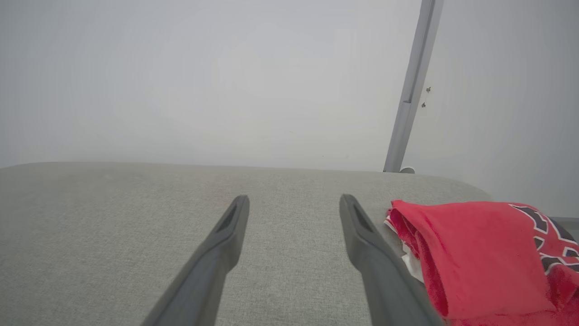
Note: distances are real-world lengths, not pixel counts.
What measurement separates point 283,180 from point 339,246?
6.39 inches

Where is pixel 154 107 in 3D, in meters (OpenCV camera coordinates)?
(-0.348, -0.136, 0.570)

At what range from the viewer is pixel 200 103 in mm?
561

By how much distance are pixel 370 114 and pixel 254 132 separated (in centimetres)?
29.9

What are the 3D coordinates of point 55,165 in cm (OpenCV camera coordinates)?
(-54.6, 1.2, 49.7)

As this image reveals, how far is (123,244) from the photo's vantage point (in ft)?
0.86

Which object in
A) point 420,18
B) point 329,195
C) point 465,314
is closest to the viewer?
point 465,314

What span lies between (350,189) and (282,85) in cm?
30.2

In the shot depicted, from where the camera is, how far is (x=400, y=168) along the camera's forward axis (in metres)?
0.65

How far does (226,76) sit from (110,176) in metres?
0.32

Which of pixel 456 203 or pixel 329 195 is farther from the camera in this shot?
pixel 329 195

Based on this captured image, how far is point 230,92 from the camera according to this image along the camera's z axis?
0.55 metres

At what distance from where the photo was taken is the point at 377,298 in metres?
0.07

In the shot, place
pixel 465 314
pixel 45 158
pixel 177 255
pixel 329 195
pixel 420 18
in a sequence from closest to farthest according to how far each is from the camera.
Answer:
pixel 465 314 → pixel 177 255 → pixel 329 195 → pixel 420 18 → pixel 45 158

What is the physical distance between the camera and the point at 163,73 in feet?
1.74

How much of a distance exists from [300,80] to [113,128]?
0.53m

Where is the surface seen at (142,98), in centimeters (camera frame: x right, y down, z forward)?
(-37.4, -15.8, 55.9)

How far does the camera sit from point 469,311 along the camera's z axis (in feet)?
0.57

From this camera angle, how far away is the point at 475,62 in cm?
51.9

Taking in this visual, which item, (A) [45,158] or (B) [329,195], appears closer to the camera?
(B) [329,195]

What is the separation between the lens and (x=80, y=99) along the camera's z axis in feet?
1.86

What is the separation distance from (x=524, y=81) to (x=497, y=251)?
1.870ft

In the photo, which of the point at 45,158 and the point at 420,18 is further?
the point at 45,158
